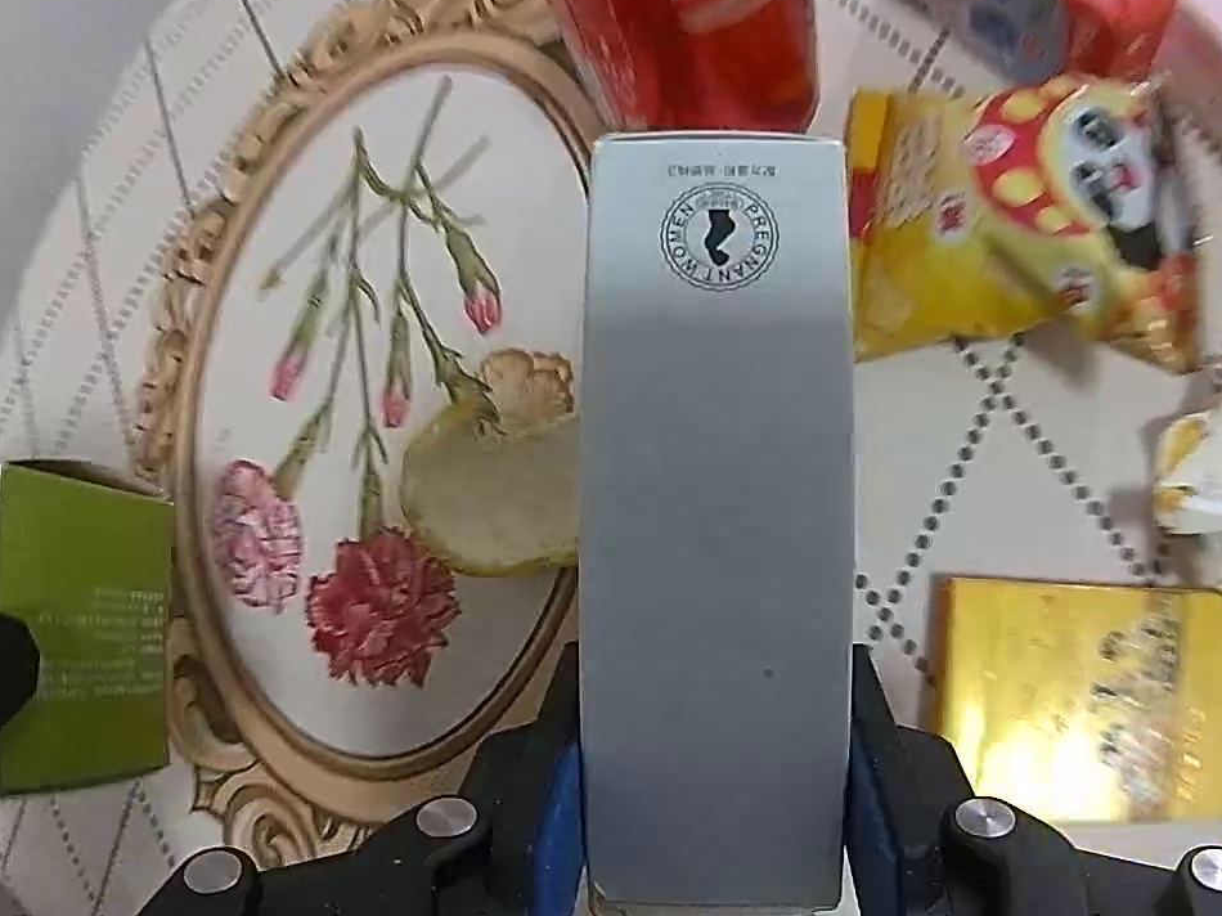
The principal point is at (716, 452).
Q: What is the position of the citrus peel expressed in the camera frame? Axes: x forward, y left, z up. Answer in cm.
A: (20.8, 6.0, -1.1)
